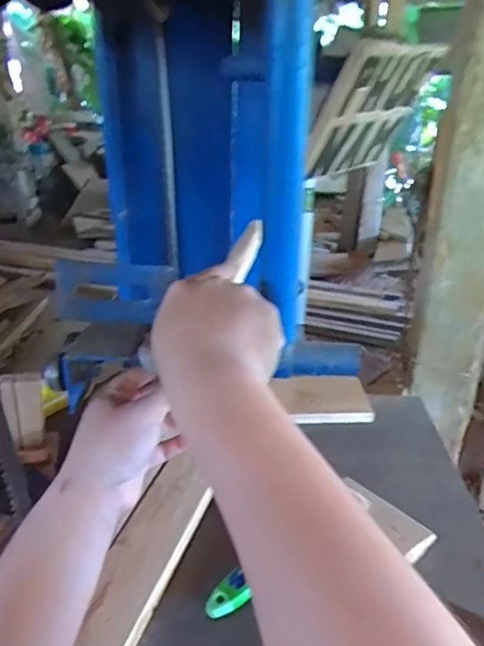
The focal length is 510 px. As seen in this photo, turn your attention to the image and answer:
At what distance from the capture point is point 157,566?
1.503ft

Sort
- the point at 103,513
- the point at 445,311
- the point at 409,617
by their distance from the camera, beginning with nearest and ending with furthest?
the point at 409,617 < the point at 103,513 < the point at 445,311

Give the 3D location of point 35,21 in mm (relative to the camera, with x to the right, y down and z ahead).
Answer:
(-854, -1247, 2101)

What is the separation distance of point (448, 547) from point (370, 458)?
136 mm

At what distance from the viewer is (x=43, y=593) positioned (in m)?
0.31

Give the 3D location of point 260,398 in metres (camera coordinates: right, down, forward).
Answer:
(0.011, 0.042, 0.287)

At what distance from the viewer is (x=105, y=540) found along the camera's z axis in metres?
0.34

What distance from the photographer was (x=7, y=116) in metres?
2.17

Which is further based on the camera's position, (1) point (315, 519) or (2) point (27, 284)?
(2) point (27, 284)

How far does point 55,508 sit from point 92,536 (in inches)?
1.20

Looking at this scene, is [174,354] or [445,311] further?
[445,311]

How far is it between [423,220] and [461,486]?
2.231 feet

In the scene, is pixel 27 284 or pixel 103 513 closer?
pixel 103 513

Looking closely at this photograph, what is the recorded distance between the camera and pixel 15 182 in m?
2.54

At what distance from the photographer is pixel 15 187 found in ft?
8.52

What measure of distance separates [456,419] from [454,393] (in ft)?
0.22

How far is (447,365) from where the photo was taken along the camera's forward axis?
3.810 ft

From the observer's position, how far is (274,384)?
29.71 inches

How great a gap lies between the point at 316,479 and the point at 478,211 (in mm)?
934

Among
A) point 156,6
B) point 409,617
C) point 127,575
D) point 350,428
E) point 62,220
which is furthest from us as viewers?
point 62,220

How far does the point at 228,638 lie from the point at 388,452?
296 mm

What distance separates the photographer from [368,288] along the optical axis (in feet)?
9.18

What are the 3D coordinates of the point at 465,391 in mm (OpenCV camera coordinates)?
(516, 158, 1173)
